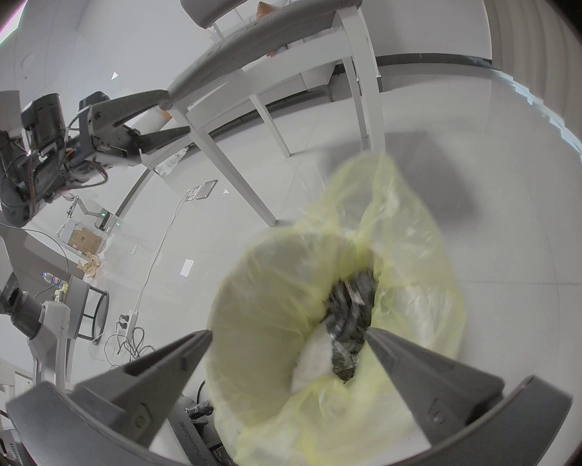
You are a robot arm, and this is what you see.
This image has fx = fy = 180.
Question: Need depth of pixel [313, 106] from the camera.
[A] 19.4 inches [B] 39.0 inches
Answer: B

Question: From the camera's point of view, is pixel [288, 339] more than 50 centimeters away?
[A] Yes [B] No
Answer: B

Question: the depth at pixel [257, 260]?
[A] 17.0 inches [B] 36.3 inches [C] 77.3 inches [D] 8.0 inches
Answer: D

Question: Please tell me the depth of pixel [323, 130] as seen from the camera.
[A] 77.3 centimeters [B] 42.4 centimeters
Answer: A

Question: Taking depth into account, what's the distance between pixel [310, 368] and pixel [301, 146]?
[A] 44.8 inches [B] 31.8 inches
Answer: B

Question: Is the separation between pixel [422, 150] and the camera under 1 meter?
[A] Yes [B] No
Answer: A

